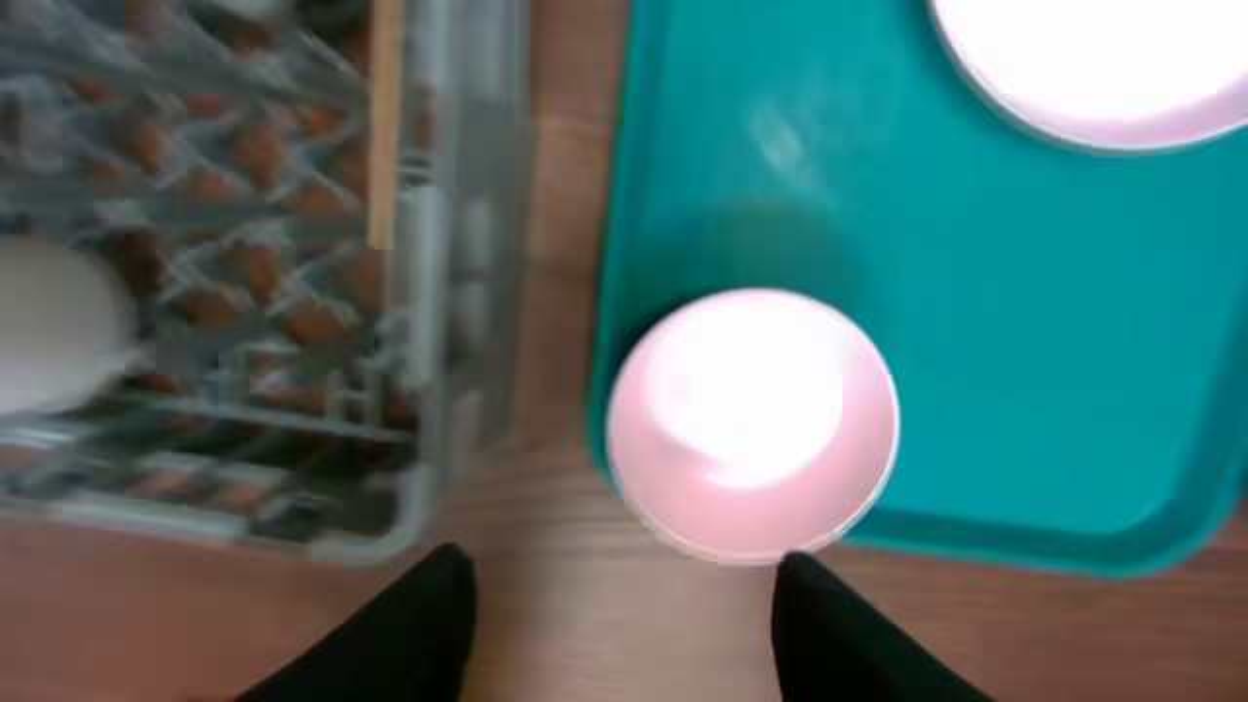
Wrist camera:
Please work out how wide the saucer near <751, 418> is. Use cm.
Answer:
12.1 centimeters
Work out how far the saucer near <751, 418> is from the camera's viewpoint. Use cm.
Answer:
29.8 centimeters
